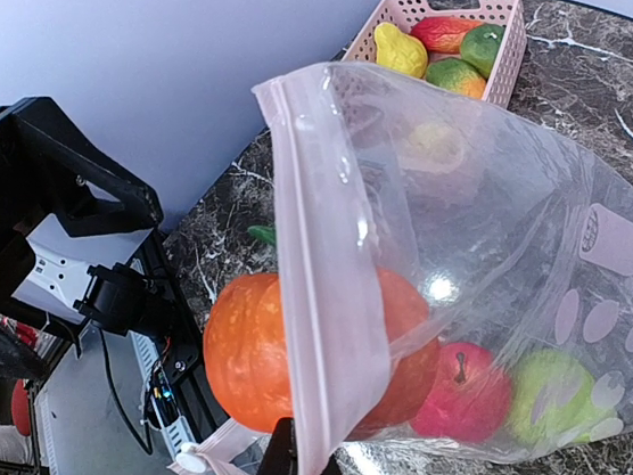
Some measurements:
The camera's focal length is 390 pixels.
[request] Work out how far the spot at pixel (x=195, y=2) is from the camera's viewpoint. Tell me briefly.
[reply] The spot at pixel (x=195, y=2) sits about 507 mm away.
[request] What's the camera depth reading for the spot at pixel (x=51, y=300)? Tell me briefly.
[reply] 630 mm.
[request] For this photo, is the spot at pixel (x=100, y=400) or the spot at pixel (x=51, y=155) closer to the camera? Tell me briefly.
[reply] The spot at pixel (x=51, y=155) is closer to the camera.
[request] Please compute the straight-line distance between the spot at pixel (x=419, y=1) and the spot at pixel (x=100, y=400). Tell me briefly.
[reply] approx 803 mm
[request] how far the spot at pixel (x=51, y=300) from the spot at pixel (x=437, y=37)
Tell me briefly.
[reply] Close to 799 mm.
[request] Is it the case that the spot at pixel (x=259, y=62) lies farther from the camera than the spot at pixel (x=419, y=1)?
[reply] Yes.
